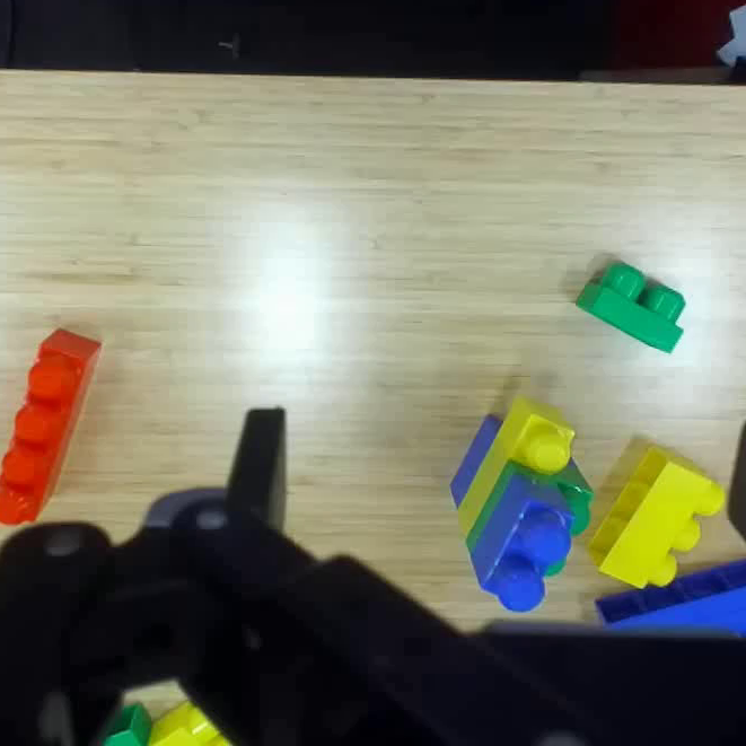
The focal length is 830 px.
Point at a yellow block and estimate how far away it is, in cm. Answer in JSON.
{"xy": [661, 514], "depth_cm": 58.0}
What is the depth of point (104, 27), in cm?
152.2
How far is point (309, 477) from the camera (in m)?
0.60
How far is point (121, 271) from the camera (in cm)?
55.2
